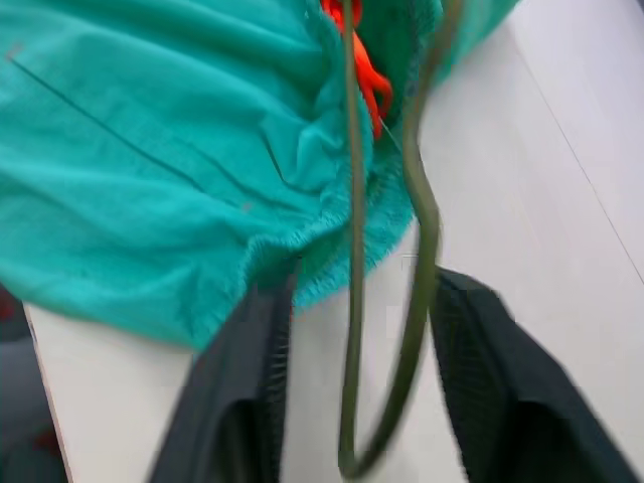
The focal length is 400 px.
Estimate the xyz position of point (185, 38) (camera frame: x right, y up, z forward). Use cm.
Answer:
(-6.4, 9.9, 19.1)

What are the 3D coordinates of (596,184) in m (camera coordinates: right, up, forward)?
(0.218, 0.045, 0.308)

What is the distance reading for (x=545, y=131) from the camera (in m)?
0.300

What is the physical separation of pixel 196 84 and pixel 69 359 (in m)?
0.129

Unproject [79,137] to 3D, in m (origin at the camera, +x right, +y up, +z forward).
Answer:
(-0.103, 0.046, 0.170)

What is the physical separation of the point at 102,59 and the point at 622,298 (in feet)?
1.170

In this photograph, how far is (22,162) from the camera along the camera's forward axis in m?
0.158

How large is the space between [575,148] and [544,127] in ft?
0.109

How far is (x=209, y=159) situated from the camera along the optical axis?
184mm

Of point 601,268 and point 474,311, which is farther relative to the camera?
point 601,268

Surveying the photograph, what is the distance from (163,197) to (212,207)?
21 mm

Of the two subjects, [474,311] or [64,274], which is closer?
[474,311]

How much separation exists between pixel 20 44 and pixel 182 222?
0.105 m

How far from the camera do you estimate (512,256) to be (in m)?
0.251

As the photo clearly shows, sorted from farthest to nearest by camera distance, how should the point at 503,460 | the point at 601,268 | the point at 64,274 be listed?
the point at 601,268 → the point at 64,274 → the point at 503,460

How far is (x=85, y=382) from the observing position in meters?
0.145

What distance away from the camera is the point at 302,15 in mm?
201

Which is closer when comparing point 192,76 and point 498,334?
point 498,334

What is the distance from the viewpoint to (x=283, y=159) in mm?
189

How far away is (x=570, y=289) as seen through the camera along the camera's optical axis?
10.42 inches

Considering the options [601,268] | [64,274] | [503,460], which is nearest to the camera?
[503,460]

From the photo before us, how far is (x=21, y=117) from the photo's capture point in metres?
0.163

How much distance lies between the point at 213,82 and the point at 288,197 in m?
0.065
